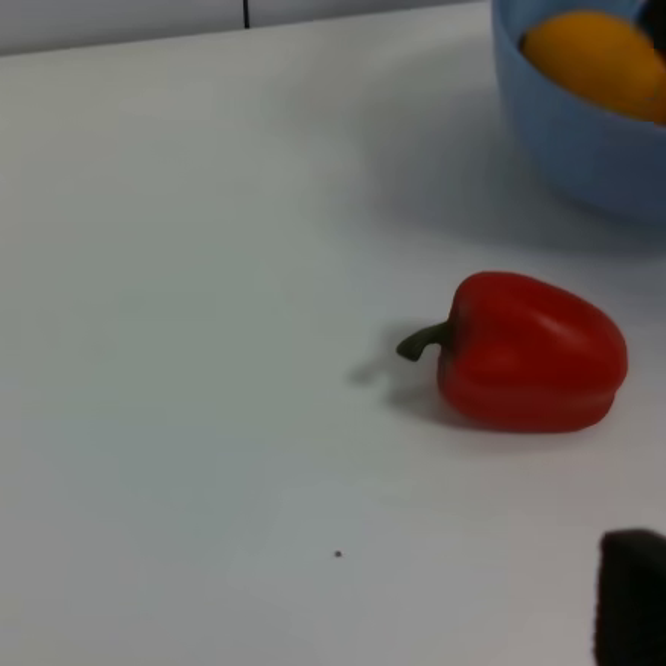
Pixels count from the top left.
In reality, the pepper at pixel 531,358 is 90 millimeters wide.
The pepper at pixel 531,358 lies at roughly 420 millimeters from the camera.
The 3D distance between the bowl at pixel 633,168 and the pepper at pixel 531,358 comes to 120 millimeters.
